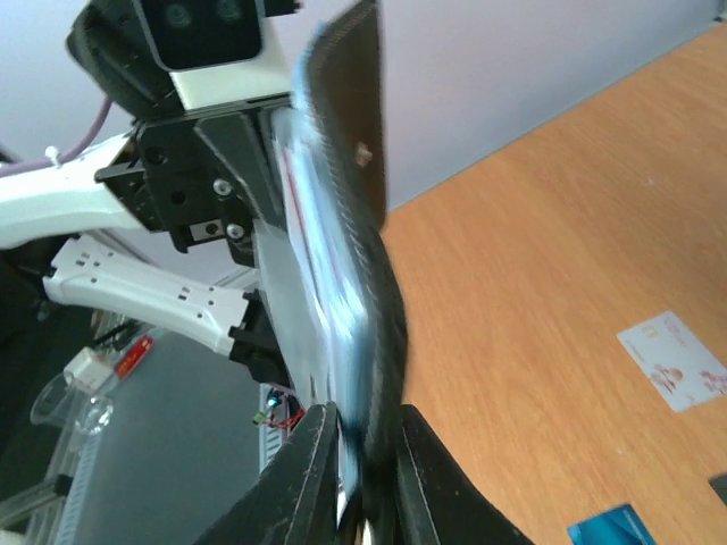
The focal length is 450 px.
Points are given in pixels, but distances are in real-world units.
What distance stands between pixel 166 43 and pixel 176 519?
58.8cm

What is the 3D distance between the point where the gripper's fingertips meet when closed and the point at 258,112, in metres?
0.137

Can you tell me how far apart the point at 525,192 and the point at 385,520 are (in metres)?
0.590

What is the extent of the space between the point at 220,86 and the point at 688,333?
436 millimetres

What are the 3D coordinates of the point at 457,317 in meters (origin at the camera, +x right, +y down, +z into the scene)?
(0.117, 0.058, 0.539)

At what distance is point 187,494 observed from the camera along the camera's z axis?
0.578 meters

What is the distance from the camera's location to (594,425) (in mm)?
393

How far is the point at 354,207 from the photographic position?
8.2cm

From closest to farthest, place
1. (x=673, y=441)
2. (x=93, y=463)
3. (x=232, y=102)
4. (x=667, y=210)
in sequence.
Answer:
(x=232, y=102), (x=673, y=441), (x=667, y=210), (x=93, y=463)

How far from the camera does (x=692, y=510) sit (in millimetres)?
327

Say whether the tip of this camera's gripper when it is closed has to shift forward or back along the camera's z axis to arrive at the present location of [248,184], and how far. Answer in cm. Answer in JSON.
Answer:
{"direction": "forward", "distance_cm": 6.1}

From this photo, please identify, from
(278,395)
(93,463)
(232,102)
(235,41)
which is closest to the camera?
(235,41)

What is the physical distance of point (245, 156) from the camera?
16.5 cm

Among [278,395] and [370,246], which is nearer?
[370,246]

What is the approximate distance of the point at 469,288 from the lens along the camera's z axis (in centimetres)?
55.7

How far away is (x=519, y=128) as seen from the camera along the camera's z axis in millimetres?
752

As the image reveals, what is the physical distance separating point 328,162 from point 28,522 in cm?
92.2

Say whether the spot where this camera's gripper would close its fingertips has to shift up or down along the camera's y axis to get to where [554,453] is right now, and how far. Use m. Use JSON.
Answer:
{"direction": "down", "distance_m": 0.131}

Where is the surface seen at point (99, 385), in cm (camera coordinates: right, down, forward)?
(-49.0, 21.8, 83.1)

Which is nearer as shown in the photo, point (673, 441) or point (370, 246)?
point (370, 246)

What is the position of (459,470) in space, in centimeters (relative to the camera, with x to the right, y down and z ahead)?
(1.4, 2.9, 6.4)

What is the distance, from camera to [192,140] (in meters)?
0.185

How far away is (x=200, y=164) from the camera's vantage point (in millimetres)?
193

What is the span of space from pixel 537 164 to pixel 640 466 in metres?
0.411

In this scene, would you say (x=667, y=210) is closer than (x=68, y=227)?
No

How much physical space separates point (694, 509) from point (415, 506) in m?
0.386

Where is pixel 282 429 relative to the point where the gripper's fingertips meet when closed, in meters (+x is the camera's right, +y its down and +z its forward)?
(-0.098, 0.166, 0.458)
